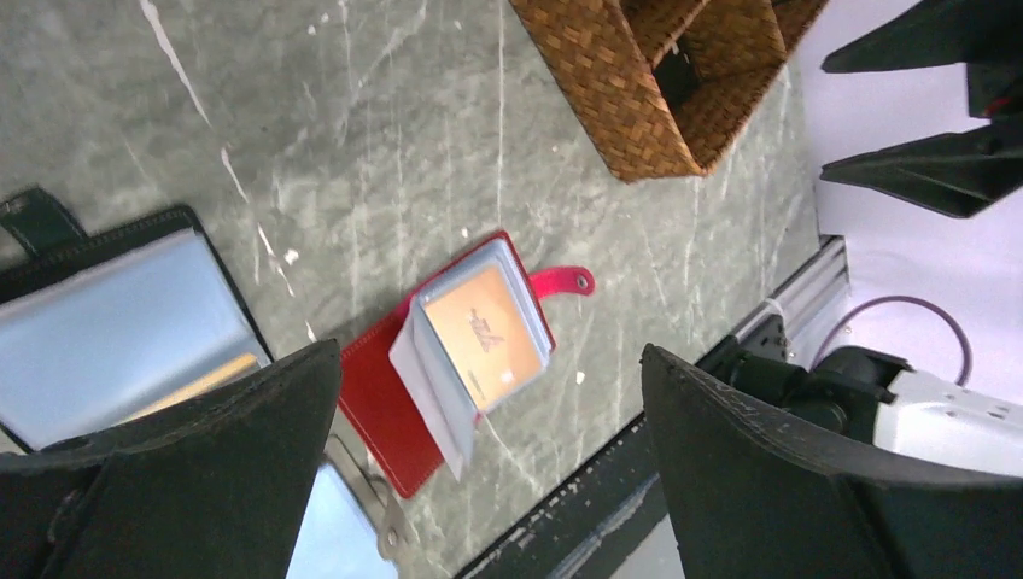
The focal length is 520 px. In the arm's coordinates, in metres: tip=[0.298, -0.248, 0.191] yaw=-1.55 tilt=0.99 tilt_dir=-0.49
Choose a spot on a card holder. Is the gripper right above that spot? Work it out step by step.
Card holder: pixel (378, 407)
Spot straight below the gripper: (308, 304)
Error right in the picture ≈ 0.033 m
Error up in the picture ≈ -0.060 m
Picture right, in the arm's axes = (cos(yaw), sin(yaw)) = (cos(-1.55), sin(-1.55)) = (0.021, -1.000)
Picture up, in the arm's axes = (-sin(yaw), cos(yaw)) = (1.000, 0.021)
Move = error right × picture right + error up × picture up = 0.033 × (0.021, -1.000) + (-0.060) × (1.000, 0.021) = (-0.059, -0.034) m
New position = tip + move = (0.298, -0.248) + (-0.059, -0.034) = (0.239, -0.282) m
Distance to move = √((-0.059)² + (-0.034)²) = 0.068 m
Lined up (within 0.02 m)? 0.068 ≥ 0.02, so no
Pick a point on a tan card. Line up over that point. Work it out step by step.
Tan card: pixel (474, 316)
Spot straight below the gripper: (308, 304)
Error right in the picture ≈ 0.098 m
Error up in the picture ≈ -0.011 m
Picture right, in the arm's axes = (cos(yaw), sin(yaw)) = (cos(-1.55), sin(-1.55)) = (0.021, -1.000)
Picture up, in the arm's axes = (-sin(yaw), cos(yaw)) = (1.000, 0.021)
Move = error right × picture right + error up × picture up = 0.098 × (0.021, -1.000) + (-0.011) × (1.000, 0.021) = (-0.009, -0.098) m
New position = tip + move = (0.298, -0.248) + (-0.009, -0.098) = (0.289, -0.346) m
Distance to move = √((-0.009)² + (-0.098)²) = 0.098 m
Lined up before moving (within 0.02 m)? 0.098 ≥ 0.02, so no
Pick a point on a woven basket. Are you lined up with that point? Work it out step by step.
Woven basket: pixel (608, 41)
Spot straight below the gripper: (308, 304)
Error right in the picture ≈ 0.161 m
Error up in the picture ≈ 0.162 m
Picture right, in the arm's axes = (cos(yaw), sin(yaw)) = (cos(-1.55), sin(-1.55)) = (0.021, -1.000)
Picture up, in the arm's axes = (-sin(yaw), cos(yaw)) = (1.000, 0.021)
Move = error right × picture right + error up × picture up = 0.161 × (0.021, -1.000) + 0.162 × (1.000, 0.021) = (0.165, -0.158) m
New position = tip + move = (0.298, -0.248) + (0.165, -0.158) = (0.463, -0.406) m
Distance to move = √(0.165² + (-0.158)²) = 0.228 m
Lined up (within 0.02 m)? 0.228 ≥ 0.02, so no
